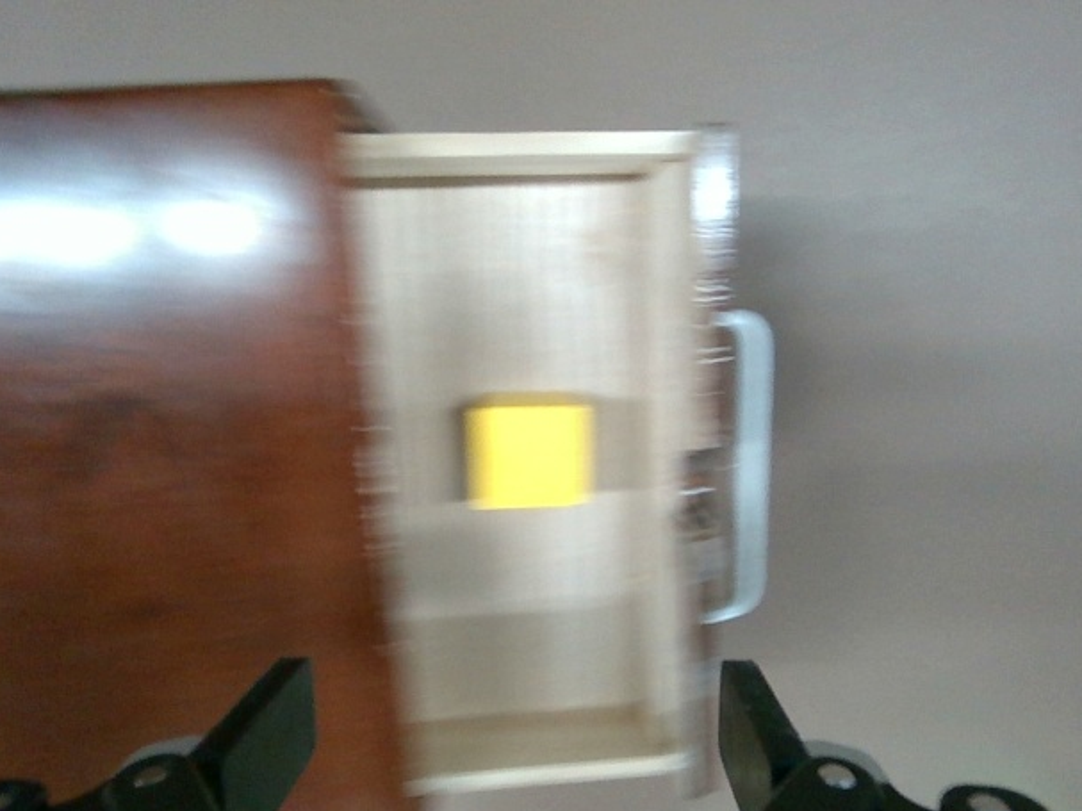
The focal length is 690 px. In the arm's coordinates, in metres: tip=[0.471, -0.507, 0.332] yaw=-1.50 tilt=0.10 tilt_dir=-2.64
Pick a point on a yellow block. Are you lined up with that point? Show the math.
Yellow block: pixel (528, 441)
Spot straight below the gripper: (523, 493)
Offset right in the image ≈ 0.004 m
Offset up in the image ≈ 0.027 m
Image right, in the arm's axes = (cos(yaw), sin(yaw)) = (cos(-1.50), sin(-1.50)) = (0.071, -0.997)
Image up, in the arm's axes = (-sin(yaw), cos(yaw)) = (0.997, 0.071)
Move = offset right × image right + offset up × image up = 0.004 × (0.071, -0.997) + 0.027 × (0.997, 0.071) = (0.027, -0.002) m
Goal = tip + move = (0.471, -0.507) + (0.027, -0.002) = (0.498, -0.509) m
Distance to move = √(0.027² + (-0.002)²) = 0.027 m
Lined up (within 0.02 m)? 0.027 ≥ 0.02, so no
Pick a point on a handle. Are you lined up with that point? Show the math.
Handle: pixel (751, 453)
Spot straight below the gripper: (523, 493)
Offset right in the image ≈ 0.165 m
Offset up in the image ≈ -0.018 m (as if seen from straight overhead; perspective puts the point's pixel above the landing spot)
Image right, in the arm's axes = (cos(yaw), sin(yaw)) = (cos(-1.50), sin(-1.50)) = (0.071, -0.997)
Image up, in the arm's axes = (-sin(yaw), cos(yaw)) = (0.997, 0.071)
Move = offset right × image right + offset up × image up = 0.165 × (0.071, -0.997) + (-0.018) × (0.997, 0.071) = (-0.006, -0.166) m
Goal = tip + move = (0.471, -0.507) + (-0.006, -0.166) = (0.465, -0.673) m
Distance to move = √((-0.006)² + (-0.166)²) = 0.166 m
Lined up (within 0.02 m)? 0.166 ≥ 0.02, so no
